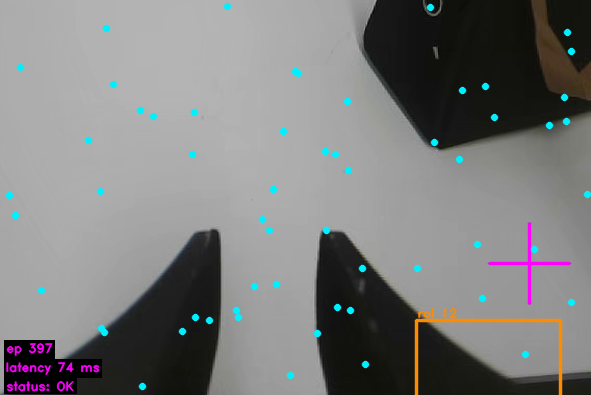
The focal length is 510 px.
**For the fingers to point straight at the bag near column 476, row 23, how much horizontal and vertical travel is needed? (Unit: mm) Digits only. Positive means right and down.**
[153, -13]

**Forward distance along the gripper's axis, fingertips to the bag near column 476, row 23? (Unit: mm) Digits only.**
273

